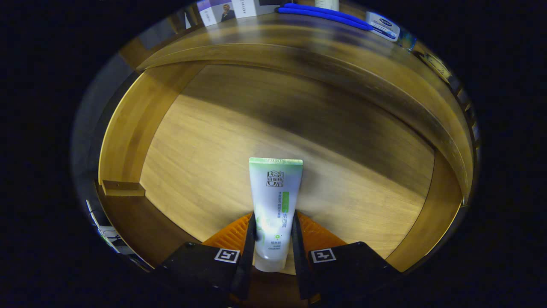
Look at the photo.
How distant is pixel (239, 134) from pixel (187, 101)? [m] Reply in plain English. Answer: distance from pixel (187, 101) to pixel (239, 134) is roughly 0.123 m
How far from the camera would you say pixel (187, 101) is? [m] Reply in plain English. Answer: Seen from the camera, pixel (187, 101) lies at a depth of 0.171 m.
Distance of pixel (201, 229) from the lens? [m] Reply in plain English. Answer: Along the camera's viewing axis, pixel (201, 229) is 0.149 m out.
